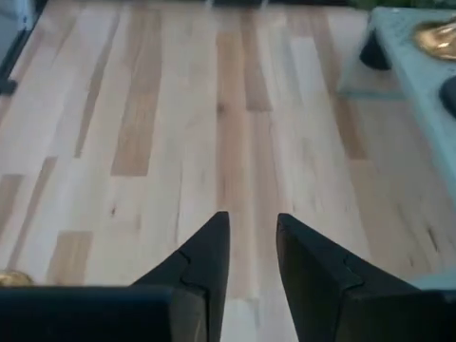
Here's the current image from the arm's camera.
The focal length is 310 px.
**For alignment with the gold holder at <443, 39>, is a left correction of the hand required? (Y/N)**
N

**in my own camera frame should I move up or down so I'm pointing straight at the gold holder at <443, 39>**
Up

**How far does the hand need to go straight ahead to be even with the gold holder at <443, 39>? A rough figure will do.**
26 cm

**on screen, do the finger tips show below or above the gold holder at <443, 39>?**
Below

